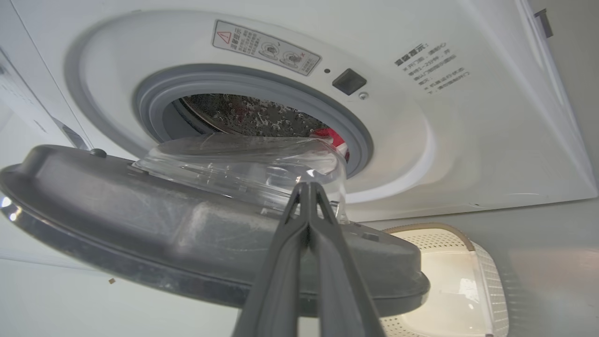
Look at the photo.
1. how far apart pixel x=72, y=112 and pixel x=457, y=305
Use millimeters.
699 millimetres.
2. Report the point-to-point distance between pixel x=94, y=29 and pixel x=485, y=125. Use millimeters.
304 millimetres.
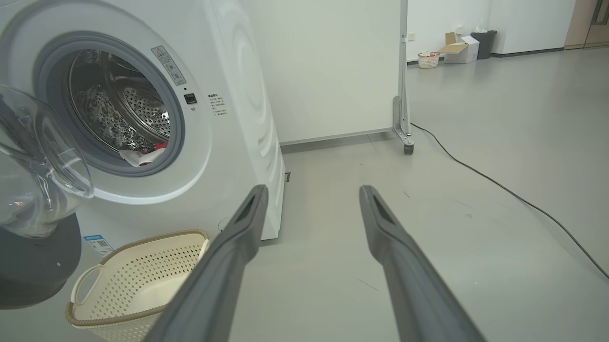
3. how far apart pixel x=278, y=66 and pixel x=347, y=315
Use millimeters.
977 millimetres.
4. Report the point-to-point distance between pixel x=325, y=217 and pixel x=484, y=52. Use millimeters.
3247 millimetres.
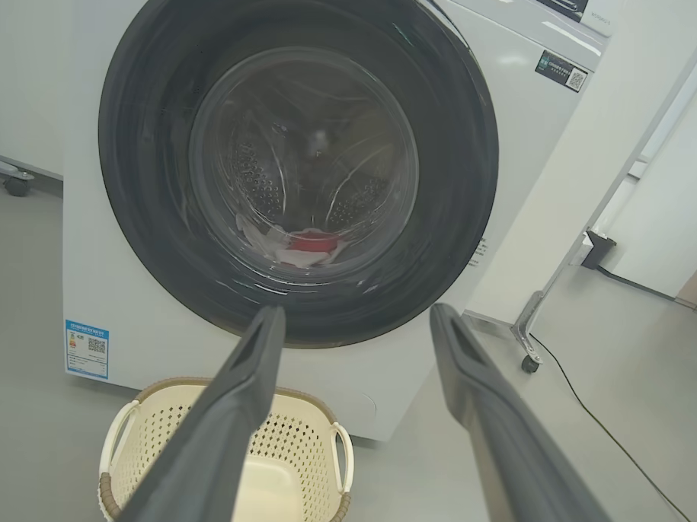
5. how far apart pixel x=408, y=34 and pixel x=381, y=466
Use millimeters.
685 millimetres.
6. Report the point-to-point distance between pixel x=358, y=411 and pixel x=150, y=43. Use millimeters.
598 millimetres.
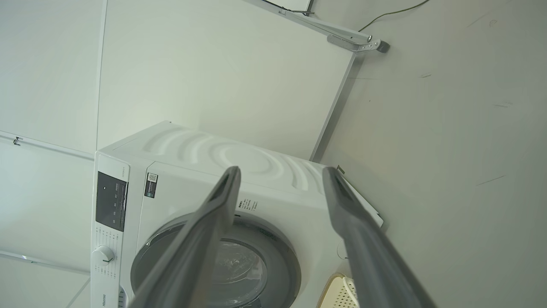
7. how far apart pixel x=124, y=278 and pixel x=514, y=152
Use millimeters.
984 millimetres.
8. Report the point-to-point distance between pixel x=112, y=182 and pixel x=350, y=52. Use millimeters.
1140 millimetres.
